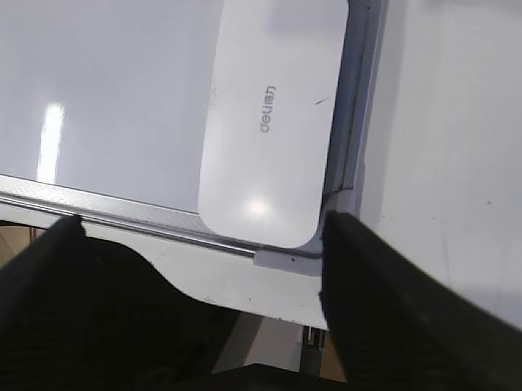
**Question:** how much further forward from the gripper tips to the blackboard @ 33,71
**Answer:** 20 centimetres.

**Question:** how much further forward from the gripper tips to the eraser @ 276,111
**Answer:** 12 centimetres.

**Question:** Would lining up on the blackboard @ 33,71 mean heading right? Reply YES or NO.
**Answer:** NO.

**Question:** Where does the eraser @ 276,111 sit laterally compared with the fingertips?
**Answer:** Right 4 centimetres.

